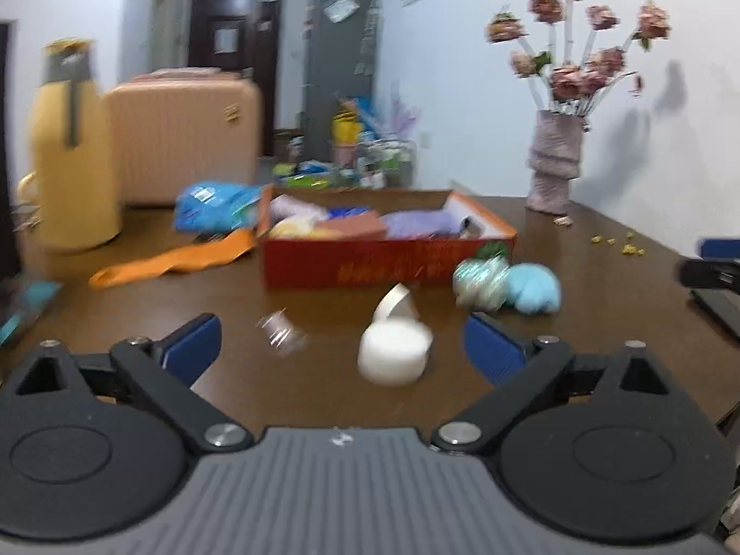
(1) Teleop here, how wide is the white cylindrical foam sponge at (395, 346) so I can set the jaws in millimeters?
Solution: Approx. 59mm
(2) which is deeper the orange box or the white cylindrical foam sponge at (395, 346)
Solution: The orange box
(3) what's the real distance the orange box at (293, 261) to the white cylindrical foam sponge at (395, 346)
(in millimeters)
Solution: Approx. 172mm
